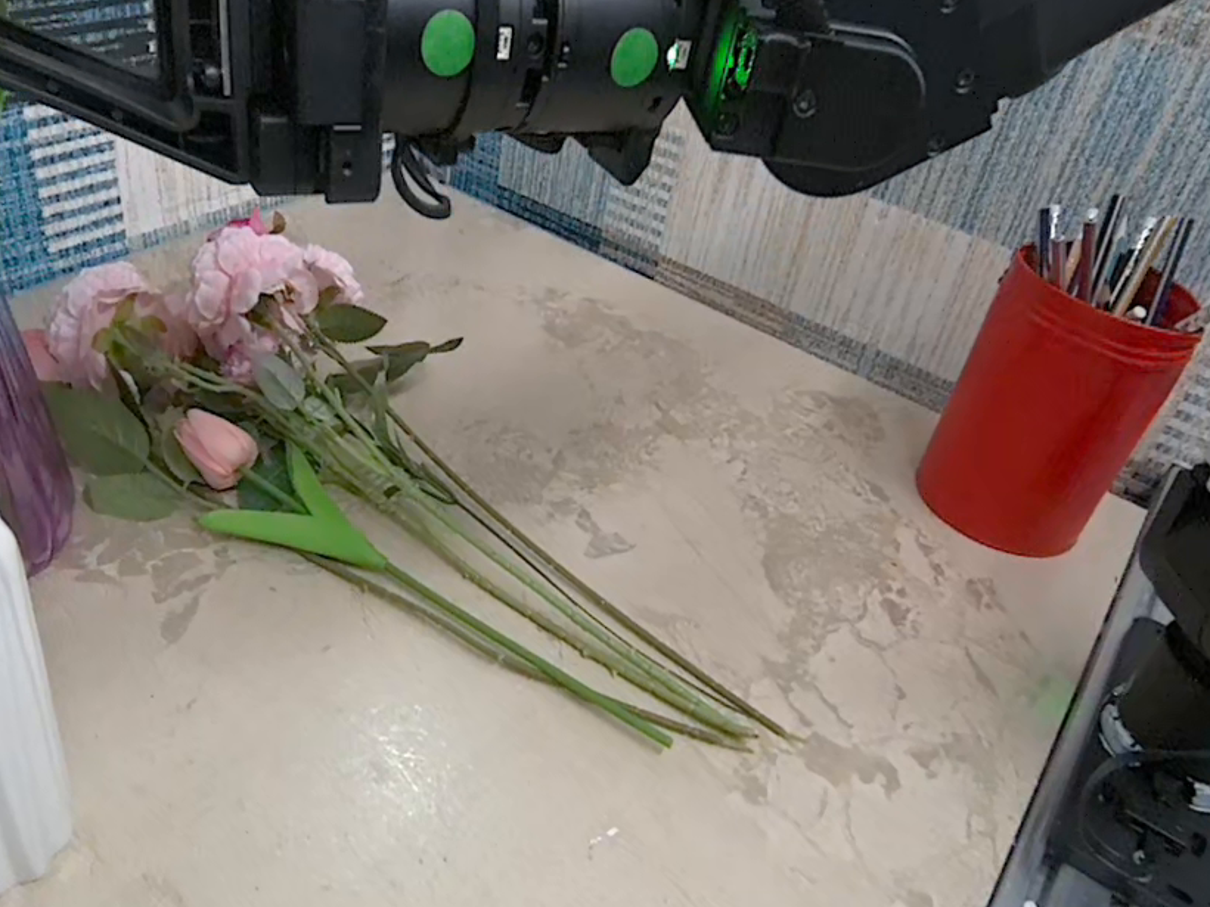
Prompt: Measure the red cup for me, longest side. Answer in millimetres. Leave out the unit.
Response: 150

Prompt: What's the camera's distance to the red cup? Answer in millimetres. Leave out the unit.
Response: 569

